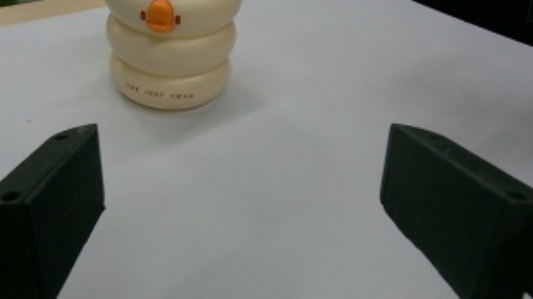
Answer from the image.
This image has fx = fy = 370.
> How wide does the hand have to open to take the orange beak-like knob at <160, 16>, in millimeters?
Something like 20 millimeters.
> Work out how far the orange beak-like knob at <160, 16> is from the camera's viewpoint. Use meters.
0.238 meters, roughly.
